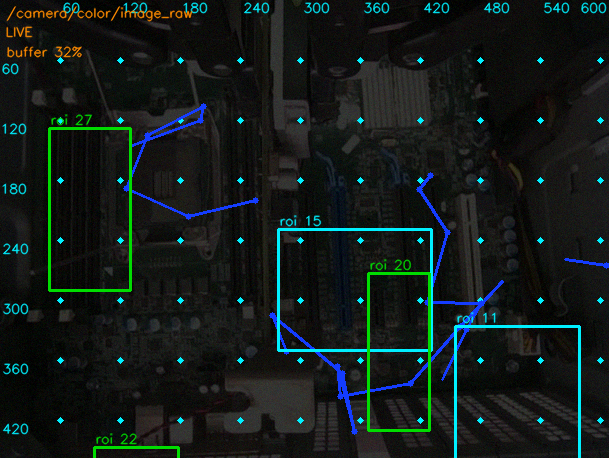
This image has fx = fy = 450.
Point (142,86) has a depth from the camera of 317mm.
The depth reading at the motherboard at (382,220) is 297mm.
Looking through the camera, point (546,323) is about 225mm away.
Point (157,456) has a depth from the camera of 252mm.
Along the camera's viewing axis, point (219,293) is 296mm out.
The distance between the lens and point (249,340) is 292mm.
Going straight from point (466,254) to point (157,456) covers 217mm.
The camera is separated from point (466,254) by 280mm.
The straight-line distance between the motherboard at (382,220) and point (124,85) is 200mm.
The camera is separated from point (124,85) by 318mm.
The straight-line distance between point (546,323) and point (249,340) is 174mm.
